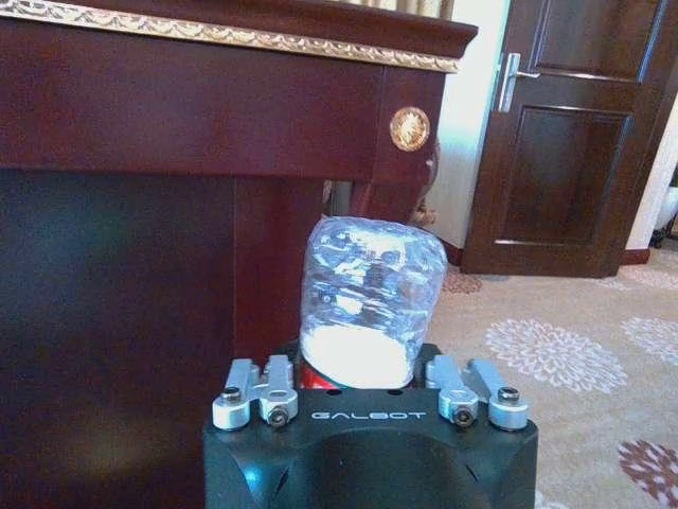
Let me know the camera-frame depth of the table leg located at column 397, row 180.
44.2 cm.
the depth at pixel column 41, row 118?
32.5 cm.
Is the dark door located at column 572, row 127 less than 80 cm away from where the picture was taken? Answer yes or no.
No.
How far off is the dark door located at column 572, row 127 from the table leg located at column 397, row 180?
182.2 cm.
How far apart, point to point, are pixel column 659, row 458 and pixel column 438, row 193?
155.9 cm.
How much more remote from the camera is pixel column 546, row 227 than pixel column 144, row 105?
168.9 cm.
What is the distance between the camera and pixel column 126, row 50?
32.5 cm.
